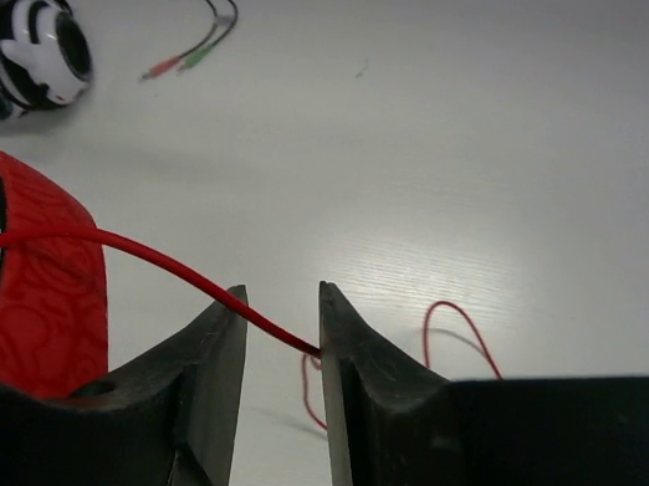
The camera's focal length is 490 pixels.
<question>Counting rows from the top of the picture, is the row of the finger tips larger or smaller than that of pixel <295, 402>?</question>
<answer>smaller</answer>
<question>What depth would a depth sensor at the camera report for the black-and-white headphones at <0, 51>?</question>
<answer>16.8 inches</answer>
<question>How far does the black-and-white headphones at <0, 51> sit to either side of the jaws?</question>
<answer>left 10.0 inches</answer>
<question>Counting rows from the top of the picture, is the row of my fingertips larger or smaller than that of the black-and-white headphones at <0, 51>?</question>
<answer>larger</answer>
